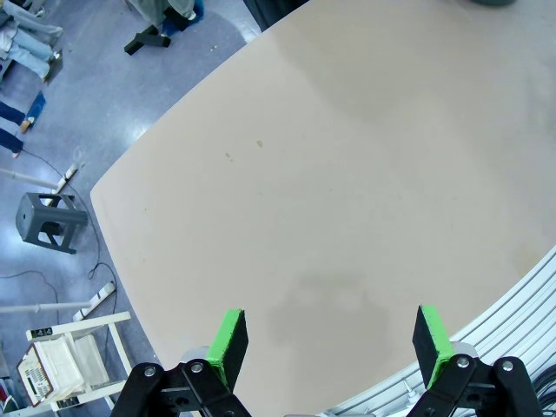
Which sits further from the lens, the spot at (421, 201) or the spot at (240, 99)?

It's the spot at (240, 99).

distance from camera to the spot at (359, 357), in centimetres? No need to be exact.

40 cm from the camera.

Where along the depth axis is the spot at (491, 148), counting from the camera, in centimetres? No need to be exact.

Roughly 37 cm from the viewpoint.

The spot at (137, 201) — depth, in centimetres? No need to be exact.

56 cm from the camera.

